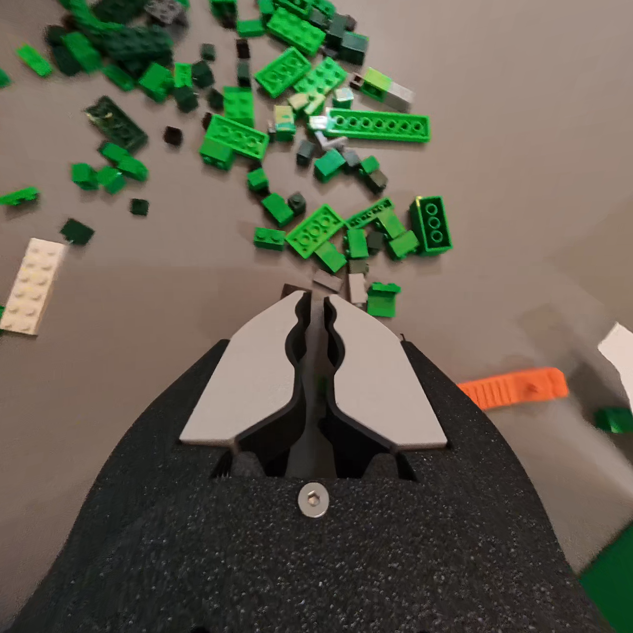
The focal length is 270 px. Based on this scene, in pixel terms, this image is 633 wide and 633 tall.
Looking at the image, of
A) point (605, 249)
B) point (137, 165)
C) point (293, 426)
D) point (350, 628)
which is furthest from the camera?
point (605, 249)

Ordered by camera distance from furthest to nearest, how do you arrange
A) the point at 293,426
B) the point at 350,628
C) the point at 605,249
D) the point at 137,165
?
the point at 605,249, the point at 137,165, the point at 293,426, the point at 350,628

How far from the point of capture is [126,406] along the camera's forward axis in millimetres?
135

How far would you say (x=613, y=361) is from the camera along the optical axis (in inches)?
5.30

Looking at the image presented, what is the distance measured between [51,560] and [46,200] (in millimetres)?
178

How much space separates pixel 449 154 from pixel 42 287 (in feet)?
0.80

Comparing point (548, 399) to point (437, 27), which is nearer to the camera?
point (548, 399)

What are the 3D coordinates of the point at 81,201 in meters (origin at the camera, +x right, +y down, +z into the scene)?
(-0.128, -0.063, 0.145)

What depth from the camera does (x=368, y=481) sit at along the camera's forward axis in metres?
0.05

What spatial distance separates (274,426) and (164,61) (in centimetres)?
21.3

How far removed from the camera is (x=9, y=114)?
147 millimetres

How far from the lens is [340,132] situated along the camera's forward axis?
0.16 meters

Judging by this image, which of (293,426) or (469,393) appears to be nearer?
(293,426)

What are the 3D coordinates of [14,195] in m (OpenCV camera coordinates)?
(-0.155, -0.062, 0.137)

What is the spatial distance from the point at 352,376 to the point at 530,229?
168 millimetres

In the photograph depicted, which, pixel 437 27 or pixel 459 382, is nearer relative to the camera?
pixel 459 382

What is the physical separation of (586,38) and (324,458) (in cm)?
33.5

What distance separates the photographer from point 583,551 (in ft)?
0.47

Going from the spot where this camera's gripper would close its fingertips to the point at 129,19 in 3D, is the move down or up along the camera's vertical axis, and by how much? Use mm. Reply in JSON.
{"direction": "up", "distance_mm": 168}

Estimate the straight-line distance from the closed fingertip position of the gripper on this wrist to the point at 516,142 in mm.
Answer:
170

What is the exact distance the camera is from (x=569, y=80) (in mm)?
184

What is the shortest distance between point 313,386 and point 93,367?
11.3 centimetres

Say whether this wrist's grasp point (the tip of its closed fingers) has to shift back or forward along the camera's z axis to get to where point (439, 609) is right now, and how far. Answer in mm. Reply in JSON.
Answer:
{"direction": "back", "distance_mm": 105}

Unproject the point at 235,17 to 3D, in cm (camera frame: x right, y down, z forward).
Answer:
(-5.0, -18.4, 16.3)

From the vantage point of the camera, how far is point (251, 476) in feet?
0.18

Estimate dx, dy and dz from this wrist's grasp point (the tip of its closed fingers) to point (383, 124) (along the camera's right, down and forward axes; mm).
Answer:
(41, -108, 19)

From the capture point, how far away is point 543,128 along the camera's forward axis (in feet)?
0.58
